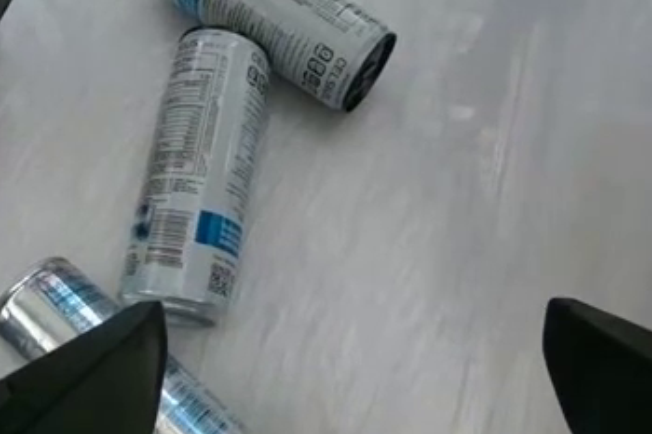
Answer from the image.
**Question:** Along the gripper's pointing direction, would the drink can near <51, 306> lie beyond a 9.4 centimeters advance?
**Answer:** yes

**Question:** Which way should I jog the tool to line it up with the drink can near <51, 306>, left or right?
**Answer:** left

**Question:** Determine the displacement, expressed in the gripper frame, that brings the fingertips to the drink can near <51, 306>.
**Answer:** left by 13.0 centimeters, then down by 7.9 centimeters, then forward by 16.8 centimeters

